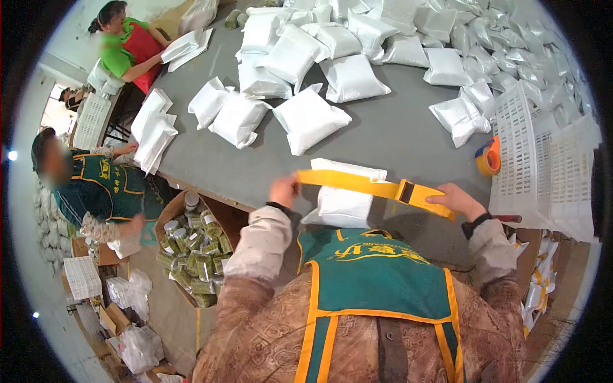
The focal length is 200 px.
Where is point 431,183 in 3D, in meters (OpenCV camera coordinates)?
(0.421, -0.030, 0.574)

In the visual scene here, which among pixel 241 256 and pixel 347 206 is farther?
pixel 347 206

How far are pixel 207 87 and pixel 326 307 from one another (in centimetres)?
82.9

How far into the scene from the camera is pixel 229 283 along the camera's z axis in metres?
0.309

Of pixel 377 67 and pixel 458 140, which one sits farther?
pixel 377 67

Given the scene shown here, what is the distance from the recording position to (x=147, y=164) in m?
0.683

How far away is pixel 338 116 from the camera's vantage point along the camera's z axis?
559 mm

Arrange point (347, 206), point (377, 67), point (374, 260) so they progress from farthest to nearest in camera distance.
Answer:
point (377, 67) → point (347, 206) → point (374, 260)

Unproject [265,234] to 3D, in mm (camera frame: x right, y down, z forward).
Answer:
(-89, 90, 400)

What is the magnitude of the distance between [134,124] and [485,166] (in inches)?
69.32

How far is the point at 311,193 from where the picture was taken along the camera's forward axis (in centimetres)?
60.8

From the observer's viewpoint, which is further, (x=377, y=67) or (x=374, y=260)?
(x=377, y=67)

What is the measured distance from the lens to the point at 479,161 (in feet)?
1.656

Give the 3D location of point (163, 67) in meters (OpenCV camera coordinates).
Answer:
(-0.914, -0.785, 0.785)

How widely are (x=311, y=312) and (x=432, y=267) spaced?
0.666ft

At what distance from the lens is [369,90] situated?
21.59 inches

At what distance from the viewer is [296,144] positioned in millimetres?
591

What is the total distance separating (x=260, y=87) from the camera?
57.3cm

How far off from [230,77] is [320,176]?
2.063ft

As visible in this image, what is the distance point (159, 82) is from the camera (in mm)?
816

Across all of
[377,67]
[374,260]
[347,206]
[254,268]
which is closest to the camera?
[374,260]

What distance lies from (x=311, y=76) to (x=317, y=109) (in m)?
0.174

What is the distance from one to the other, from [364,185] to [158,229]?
1148 millimetres
